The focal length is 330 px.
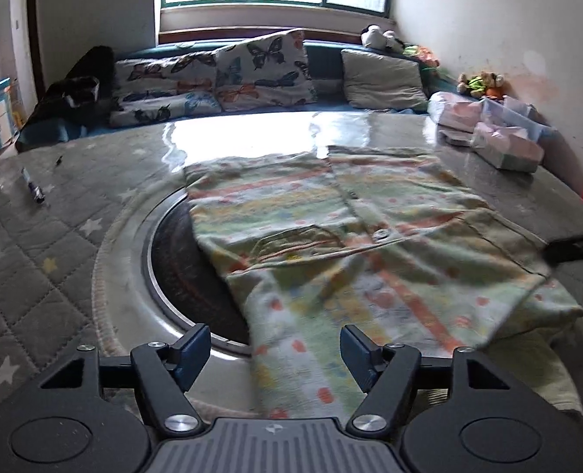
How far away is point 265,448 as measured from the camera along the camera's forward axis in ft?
0.164

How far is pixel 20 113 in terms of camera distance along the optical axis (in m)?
2.598

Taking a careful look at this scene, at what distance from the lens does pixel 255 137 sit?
45.7cm

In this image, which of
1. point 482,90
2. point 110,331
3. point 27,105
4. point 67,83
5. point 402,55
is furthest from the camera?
point 27,105

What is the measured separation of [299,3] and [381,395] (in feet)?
10.058

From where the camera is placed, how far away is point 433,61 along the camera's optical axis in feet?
6.912

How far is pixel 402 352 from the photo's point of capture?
94mm

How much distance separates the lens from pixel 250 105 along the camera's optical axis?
167.0 cm

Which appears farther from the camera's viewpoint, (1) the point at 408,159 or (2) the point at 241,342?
(1) the point at 408,159

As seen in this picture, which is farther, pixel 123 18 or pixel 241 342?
pixel 123 18

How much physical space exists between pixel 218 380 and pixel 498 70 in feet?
7.883

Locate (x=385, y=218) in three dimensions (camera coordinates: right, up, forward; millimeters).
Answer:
(93, 18, 312)

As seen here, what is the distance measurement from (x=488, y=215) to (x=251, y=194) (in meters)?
0.256

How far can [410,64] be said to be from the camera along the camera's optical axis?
195.6 cm

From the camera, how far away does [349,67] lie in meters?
1.901

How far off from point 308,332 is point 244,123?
41.5 centimetres

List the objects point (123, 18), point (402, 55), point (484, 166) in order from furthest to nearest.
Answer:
1. point (402, 55)
2. point (123, 18)
3. point (484, 166)

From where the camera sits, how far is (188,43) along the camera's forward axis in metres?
1.684

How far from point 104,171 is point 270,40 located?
5.553 feet

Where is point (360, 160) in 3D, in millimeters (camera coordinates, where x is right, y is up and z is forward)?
(89, 97, 400)

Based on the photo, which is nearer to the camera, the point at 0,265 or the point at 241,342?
the point at 241,342

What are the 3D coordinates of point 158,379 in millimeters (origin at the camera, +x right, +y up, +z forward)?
(-35, -38, 74)

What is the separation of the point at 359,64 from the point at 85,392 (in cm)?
223.7
